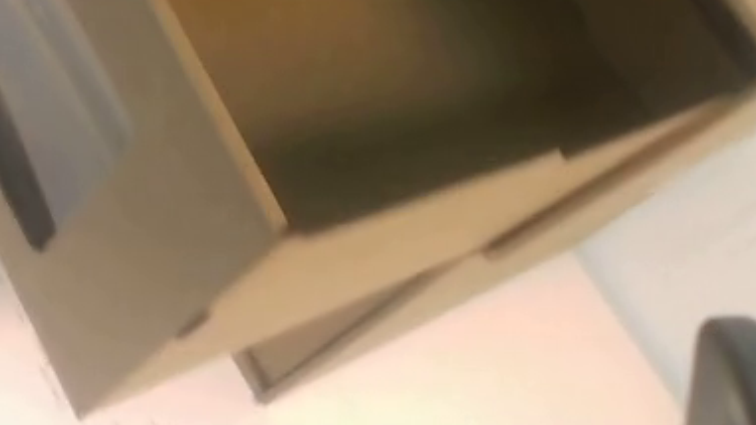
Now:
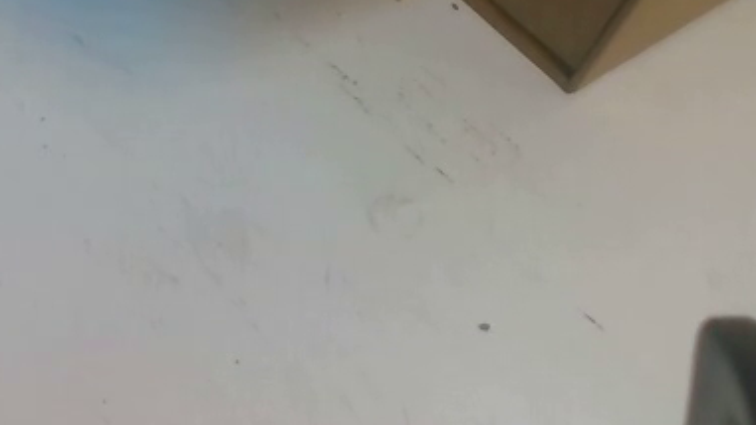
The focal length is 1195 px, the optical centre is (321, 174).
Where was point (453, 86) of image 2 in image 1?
[154, 381]
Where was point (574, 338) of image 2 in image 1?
out of view
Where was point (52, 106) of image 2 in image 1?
out of view
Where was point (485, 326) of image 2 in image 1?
out of view
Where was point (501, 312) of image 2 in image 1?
out of view
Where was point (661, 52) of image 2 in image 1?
[359, 366]
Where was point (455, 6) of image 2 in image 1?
hidden
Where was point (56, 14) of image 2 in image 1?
out of view
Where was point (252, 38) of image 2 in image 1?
out of view
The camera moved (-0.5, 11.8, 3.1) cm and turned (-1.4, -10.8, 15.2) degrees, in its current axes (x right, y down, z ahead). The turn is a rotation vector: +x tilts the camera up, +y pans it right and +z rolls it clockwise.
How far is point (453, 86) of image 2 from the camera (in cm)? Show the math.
In image 1: (154, 381)
Lens distortion: small
Corrected for the turn = (154, 381) rotated by (1.4, 10.8, -15.2) degrees = (434, 357)
Parallax in y = 357 - 86 = 271 px
Pixels from centre = 357 - 174 = 183 px
Depth = (focal length × move down - pixels from centre × move ahead) / parallax = (1195 × 11.8 - 183 × 3.1) / 271 = (14101 - 567.3) / 271 = 13533.7 / 271 = 49.9 cm
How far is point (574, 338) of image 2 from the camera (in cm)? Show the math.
In image 1: out of view, so can't triangulate
Estimated depth ≈ 42.5 cm
